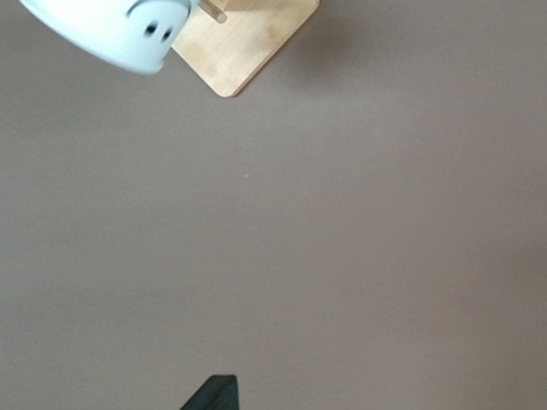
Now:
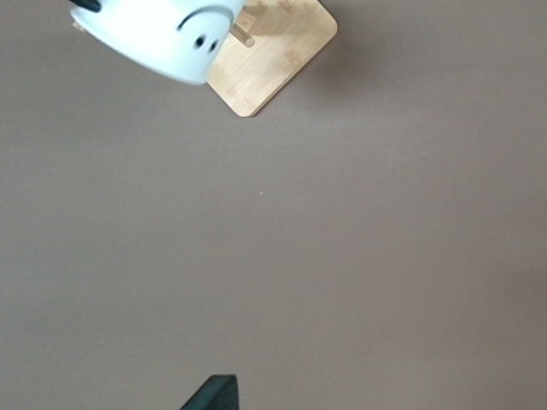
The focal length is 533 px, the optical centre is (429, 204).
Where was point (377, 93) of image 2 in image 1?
[363, 69]
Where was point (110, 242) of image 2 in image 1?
[93, 229]
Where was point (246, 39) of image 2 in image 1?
[218, 16]
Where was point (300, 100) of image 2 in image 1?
[283, 78]
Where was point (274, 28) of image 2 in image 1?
[253, 2]
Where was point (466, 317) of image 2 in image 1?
[461, 298]
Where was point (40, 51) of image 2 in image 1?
[9, 32]
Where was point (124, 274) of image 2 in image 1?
[109, 263]
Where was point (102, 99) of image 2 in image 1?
[77, 82]
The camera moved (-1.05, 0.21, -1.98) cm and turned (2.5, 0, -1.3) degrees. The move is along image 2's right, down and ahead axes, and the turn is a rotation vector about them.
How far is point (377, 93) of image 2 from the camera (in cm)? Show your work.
Same point in image 1: (363, 69)
Lens distortion: small
With the camera's turn undone = (363, 69) rotated by (-2.5, 0, 1.3) degrees = (366, 92)
Shift in x = 366 - 377 = -11 px
Pixels from centre = 366 - 429 = -63 px
Depth = (focal length × move right - pixels from centre × move ahead) / shift = (533 × (-1.05) - (-63) × (-1.98)) / (-11) = (-559.65 - 124.74) / (-11) = -684.39 / (-11) = 62.2 cm
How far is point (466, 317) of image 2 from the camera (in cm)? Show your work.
Same point in image 1: (461, 298)
Lens distortion: small
With the camera's turn undone = (461, 298) rotated by (-2.5, 0, 1.3) degrees = (459, 323)
Shift in x = 459 - 466 = -7 px, too small to triangulate
Estimated depth ≈ 64.4 cm
